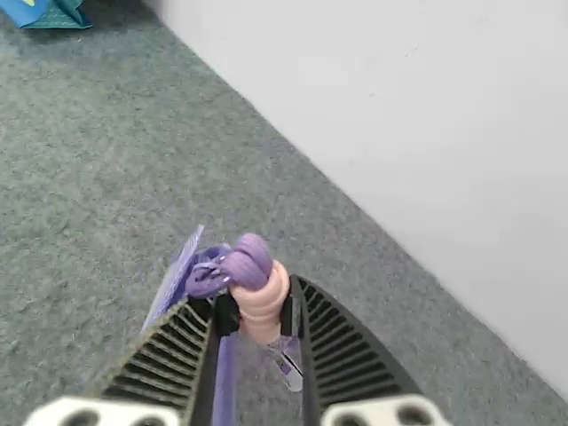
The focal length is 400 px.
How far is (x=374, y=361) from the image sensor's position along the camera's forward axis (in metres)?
0.091

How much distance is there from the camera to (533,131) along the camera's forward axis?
36.0 centimetres

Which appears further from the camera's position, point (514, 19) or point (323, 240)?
point (323, 240)

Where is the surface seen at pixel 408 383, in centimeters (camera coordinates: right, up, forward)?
(2.7, -3.6, 8.4)

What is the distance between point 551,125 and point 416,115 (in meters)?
0.118

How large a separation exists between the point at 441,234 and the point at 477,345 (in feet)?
0.427

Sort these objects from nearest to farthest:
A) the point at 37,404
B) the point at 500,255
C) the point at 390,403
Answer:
the point at 390,403
the point at 37,404
the point at 500,255

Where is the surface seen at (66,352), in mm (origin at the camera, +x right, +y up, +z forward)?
(-177, -118, 335)

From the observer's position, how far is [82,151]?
436mm

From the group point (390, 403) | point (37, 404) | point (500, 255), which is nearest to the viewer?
point (390, 403)

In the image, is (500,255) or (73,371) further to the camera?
(500,255)

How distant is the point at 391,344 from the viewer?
424 millimetres

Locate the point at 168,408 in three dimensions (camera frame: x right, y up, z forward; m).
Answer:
(-0.022, -0.039, 0.078)

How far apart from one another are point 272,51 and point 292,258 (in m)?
0.252

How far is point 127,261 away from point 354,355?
33.8 centimetres

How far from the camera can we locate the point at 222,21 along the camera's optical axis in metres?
0.520

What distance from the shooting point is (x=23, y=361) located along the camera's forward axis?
12.66 inches

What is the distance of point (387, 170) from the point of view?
474mm

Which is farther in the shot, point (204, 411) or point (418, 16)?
point (418, 16)

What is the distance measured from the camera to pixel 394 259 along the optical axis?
486 millimetres

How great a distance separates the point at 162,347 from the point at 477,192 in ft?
1.315

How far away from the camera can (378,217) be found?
1.703ft

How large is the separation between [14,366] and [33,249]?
0.339 ft
